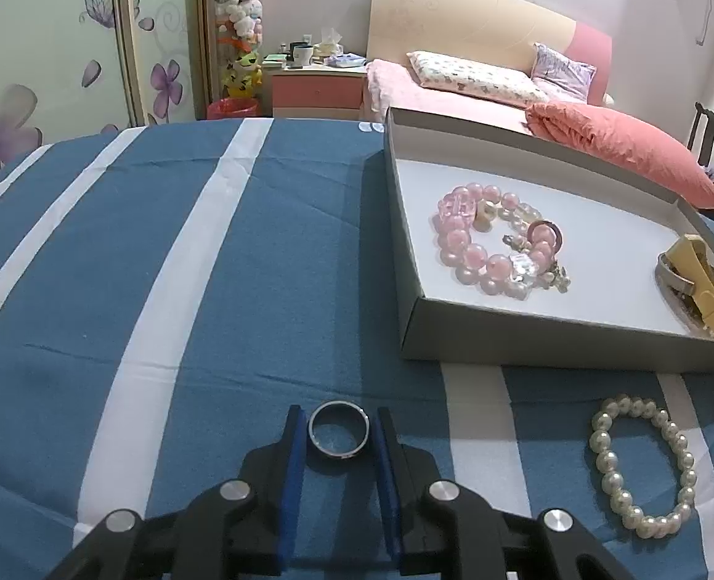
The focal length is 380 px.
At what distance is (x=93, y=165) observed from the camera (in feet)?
0.83

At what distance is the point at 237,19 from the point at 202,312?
1.91m

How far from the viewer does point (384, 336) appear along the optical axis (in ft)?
0.51

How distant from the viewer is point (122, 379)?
0.413 ft

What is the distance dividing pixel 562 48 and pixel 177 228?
2.36 metres

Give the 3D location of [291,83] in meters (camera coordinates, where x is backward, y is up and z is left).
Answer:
(-1.601, 0.994, 0.296)

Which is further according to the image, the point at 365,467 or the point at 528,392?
the point at 528,392

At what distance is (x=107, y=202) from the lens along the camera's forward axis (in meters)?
0.21

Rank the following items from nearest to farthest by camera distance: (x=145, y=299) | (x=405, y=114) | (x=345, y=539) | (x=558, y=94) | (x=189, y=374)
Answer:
(x=345, y=539)
(x=189, y=374)
(x=145, y=299)
(x=405, y=114)
(x=558, y=94)

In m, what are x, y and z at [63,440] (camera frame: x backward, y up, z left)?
(-0.103, -0.054, 0.111)

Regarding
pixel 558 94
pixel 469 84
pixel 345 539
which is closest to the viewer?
pixel 345 539

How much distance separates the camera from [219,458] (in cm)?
11.1

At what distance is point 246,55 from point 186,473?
2.00m

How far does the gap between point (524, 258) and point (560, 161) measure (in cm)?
15.7

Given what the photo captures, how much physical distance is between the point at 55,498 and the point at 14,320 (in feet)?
0.35

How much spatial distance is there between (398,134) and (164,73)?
156.0cm

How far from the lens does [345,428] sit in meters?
0.12

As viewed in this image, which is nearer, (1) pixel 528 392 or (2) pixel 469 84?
(1) pixel 528 392

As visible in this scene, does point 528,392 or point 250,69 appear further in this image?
point 250,69

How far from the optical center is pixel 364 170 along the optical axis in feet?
0.84

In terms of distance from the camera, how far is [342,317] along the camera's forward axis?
0.524 ft

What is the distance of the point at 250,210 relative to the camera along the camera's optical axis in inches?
8.30

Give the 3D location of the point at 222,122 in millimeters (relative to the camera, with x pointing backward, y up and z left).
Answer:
(-312, 159, 122)
